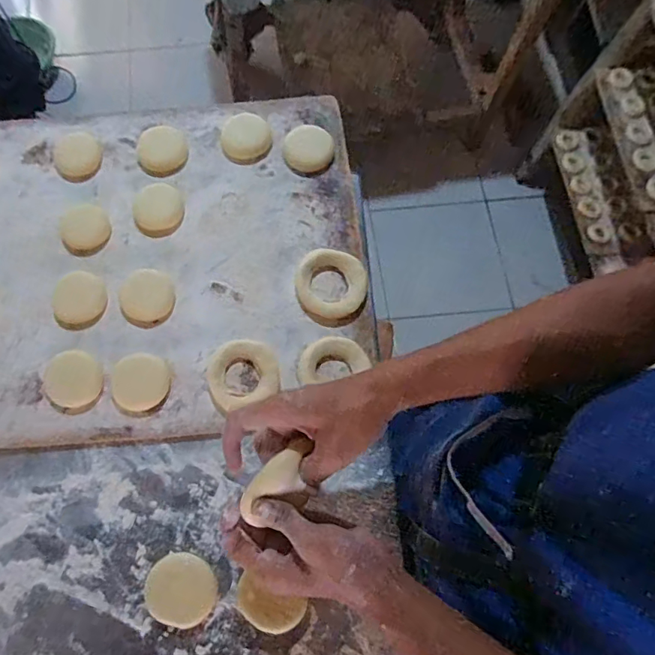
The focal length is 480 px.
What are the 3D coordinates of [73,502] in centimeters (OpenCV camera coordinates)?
(-26.0, 17.9, 44.2)

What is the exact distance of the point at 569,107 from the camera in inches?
59.74

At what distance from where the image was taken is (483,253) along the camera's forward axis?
1678 millimetres

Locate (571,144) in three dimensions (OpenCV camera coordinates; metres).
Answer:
(0.664, -0.500, 1.526)

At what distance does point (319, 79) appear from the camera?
179.9 centimetres

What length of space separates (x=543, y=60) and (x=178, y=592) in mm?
2063

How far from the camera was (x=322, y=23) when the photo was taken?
1778 mm

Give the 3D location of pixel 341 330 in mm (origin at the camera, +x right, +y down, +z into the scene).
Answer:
(10, 6, 534)

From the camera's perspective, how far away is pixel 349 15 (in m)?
1.79

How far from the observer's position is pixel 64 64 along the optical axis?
1.96 metres

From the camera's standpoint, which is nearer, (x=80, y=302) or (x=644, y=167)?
(x=80, y=302)

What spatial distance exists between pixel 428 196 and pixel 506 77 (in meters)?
0.57

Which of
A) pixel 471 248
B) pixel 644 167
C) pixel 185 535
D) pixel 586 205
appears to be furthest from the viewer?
pixel 471 248

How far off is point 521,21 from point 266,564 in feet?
6.25

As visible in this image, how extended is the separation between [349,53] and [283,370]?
1.60 meters

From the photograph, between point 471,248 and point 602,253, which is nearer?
point 602,253

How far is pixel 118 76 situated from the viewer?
2005mm

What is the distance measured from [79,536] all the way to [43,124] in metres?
0.51

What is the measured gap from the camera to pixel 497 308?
1659mm

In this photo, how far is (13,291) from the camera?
0.51 meters

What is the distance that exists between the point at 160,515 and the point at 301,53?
1.64m

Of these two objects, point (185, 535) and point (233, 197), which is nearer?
point (185, 535)

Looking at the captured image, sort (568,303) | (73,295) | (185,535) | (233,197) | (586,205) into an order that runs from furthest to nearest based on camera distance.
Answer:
(586,205)
(233,197)
(73,295)
(185,535)
(568,303)
